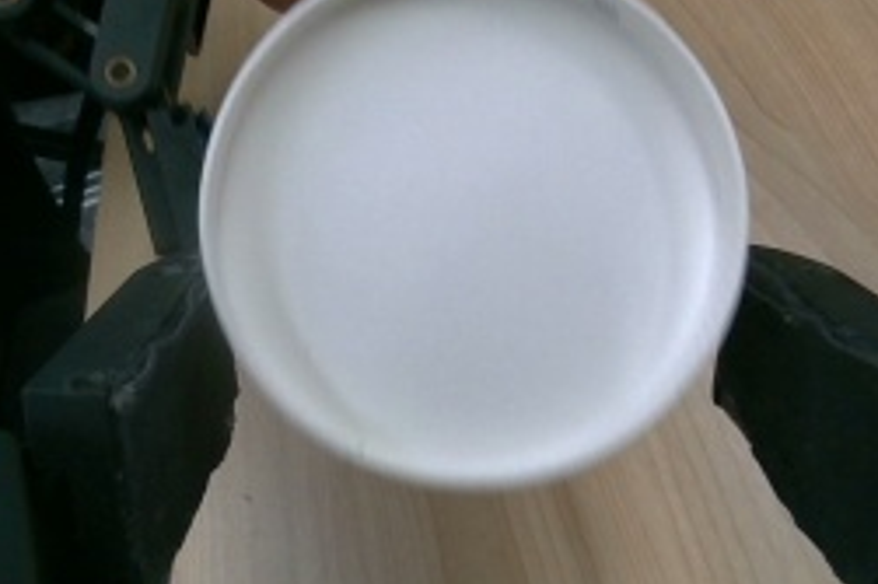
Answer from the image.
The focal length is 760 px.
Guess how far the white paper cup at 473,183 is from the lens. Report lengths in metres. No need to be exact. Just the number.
0.08

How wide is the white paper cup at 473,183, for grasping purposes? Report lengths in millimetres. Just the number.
54

